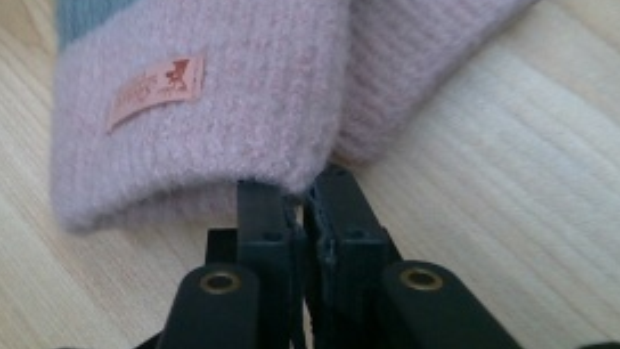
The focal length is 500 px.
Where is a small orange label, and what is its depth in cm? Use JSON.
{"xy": [167, 83], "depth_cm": 11.7}
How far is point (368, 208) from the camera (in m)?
0.086
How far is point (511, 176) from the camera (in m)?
0.133
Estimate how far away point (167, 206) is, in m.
0.112
